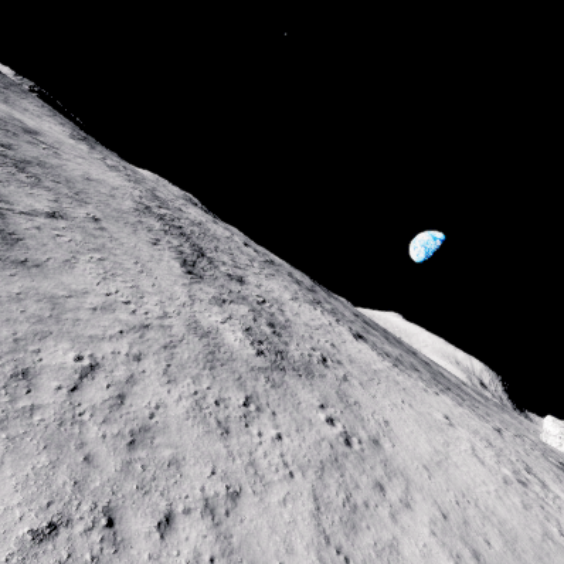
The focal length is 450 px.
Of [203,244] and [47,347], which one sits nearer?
[47,347]

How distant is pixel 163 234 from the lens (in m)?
33.6

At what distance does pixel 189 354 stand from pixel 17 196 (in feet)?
41.8

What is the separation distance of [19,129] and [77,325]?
34.8 meters

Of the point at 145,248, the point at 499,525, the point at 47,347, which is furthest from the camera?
the point at 145,248

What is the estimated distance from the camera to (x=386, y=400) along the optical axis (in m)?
23.5

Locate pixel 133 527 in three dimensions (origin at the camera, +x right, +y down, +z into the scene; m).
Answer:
(-2.64, 4.39, 8.44)

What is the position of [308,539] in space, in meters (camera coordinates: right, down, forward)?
(0.60, 5.73, 10.40)

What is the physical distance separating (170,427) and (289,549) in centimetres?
401

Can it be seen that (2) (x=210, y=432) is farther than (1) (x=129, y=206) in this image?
No

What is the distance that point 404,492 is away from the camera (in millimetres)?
14603

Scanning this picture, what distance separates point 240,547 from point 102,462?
322 cm

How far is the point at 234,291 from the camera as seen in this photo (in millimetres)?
29122

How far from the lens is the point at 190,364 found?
15447mm

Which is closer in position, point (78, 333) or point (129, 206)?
point (78, 333)

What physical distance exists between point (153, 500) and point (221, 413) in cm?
445

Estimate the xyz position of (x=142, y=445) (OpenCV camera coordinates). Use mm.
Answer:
(-3122, 3667, 10508)

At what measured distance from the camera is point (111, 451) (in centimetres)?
986

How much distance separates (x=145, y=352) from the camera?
14.6 metres

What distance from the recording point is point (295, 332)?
27631mm

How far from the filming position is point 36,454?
8816 mm

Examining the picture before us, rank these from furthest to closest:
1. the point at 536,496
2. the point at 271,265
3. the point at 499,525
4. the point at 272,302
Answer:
the point at 271,265 → the point at 272,302 → the point at 536,496 → the point at 499,525

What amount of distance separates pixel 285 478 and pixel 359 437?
5.61m
